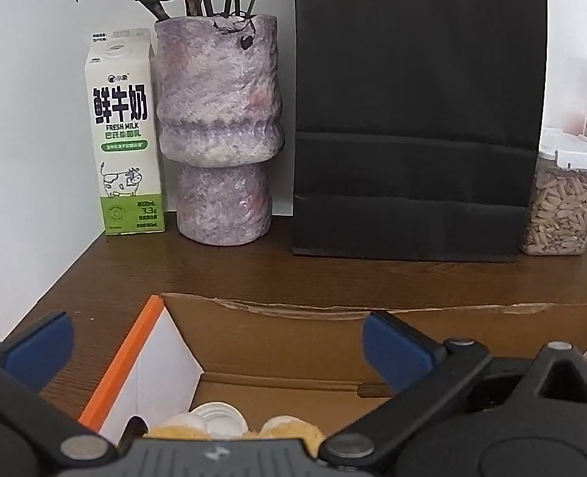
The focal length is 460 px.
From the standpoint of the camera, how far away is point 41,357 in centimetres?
11.0

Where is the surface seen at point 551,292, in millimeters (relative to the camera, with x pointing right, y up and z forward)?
(272, -59, 418)

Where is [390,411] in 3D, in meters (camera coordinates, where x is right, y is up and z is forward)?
(0.018, -0.030, 0.075)

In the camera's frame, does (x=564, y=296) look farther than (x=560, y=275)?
No

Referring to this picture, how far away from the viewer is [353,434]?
67mm

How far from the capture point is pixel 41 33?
1.635 feet

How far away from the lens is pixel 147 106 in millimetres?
455

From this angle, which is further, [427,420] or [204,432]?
[204,432]

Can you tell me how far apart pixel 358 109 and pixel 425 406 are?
0.38m

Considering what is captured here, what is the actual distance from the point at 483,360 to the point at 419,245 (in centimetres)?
39.0

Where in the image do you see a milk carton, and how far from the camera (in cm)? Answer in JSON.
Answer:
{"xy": [125, 135], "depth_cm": 46.2}

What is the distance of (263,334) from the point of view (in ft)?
0.95

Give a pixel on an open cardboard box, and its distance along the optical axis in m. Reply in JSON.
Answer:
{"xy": [284, 331], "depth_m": 0.287}

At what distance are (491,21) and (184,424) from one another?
0.42 m

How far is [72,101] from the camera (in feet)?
1.78

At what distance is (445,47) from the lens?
391 mm

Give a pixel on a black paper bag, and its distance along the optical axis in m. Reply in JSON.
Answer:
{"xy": [417, 98], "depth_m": 0.415}

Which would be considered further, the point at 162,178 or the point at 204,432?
the point at 162,178

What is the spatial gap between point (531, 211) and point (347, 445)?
48.1cm

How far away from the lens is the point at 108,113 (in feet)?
1.47
